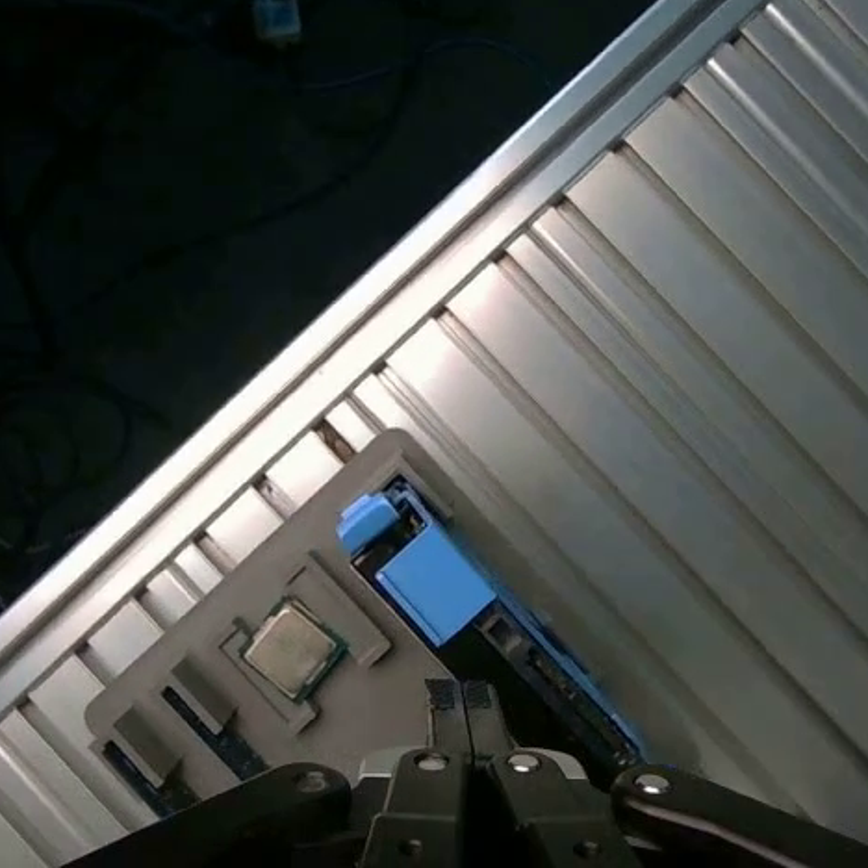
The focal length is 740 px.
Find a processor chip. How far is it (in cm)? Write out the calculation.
Position in the image: (292, 650)
Edge pixels: (261, 623), (323, 676)
Size in the image = √((323 − 261)² + (676 − 623)²) = 82 px
Actual size ≈ 3.7 cm
Distance = focal length × actual size ÷ size in the image = 740 × 3.7 ÷ 82 = 33.4 cm
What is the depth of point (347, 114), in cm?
118.6
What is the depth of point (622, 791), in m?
0.104
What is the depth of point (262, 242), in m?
1.185
